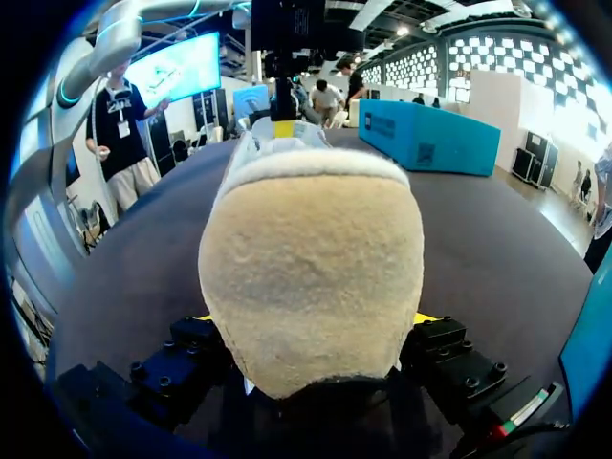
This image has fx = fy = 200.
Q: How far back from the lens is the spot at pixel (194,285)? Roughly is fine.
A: 6 in
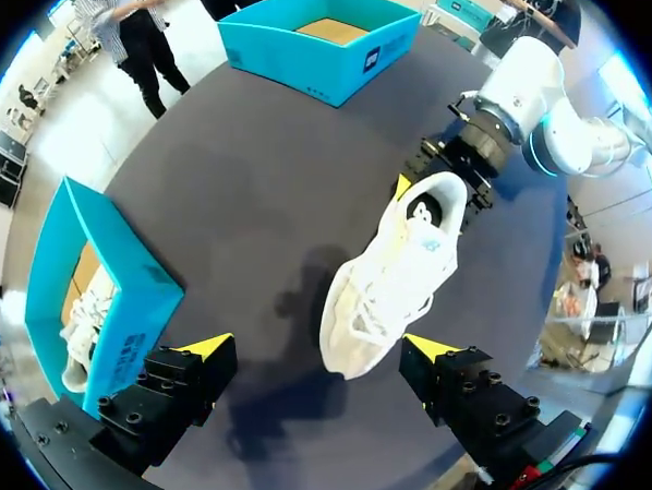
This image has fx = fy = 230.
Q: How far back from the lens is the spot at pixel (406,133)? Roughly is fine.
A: 15 in
